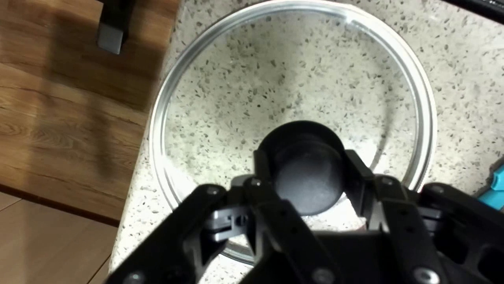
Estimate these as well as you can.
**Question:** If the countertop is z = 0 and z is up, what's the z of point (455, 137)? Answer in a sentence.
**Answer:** Its height is 0.000 m.

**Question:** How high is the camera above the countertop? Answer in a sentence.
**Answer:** It's 0.232 m up.

